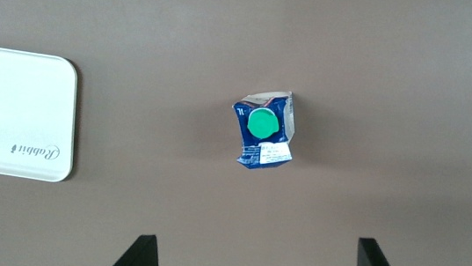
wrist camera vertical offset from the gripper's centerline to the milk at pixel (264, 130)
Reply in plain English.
2.5 cm up.

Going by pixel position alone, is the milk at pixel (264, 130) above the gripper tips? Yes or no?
Yes.

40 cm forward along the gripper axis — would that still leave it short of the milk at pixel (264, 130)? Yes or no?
no

